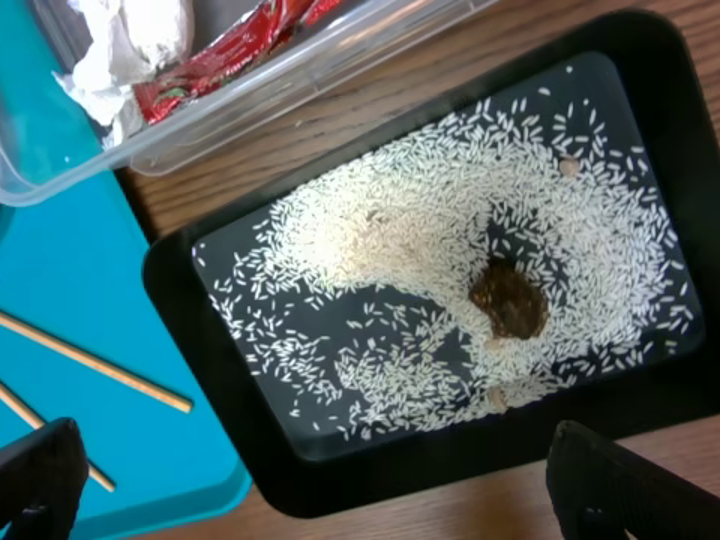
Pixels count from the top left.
Operator question: is the black tray seen at (693, 387) to the gripper's left in this view? Reply YES or NO.
Answer:
NO
Tell me whether the jaws would still fall short of the black tray seen at (693, 387) once pushed 8 in along their axis. Reply YES or NO.
Answer:
NO
